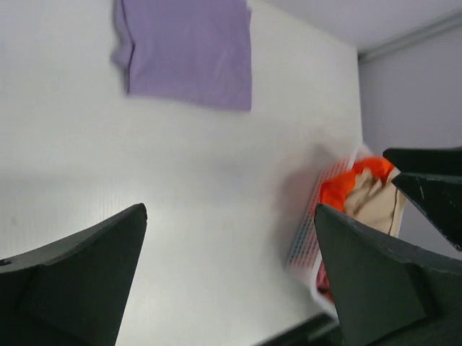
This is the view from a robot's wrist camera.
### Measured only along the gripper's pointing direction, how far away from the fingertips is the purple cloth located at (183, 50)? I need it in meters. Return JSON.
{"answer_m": 0.375}

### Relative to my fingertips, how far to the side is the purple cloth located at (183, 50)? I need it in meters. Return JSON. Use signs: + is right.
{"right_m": -0.078}

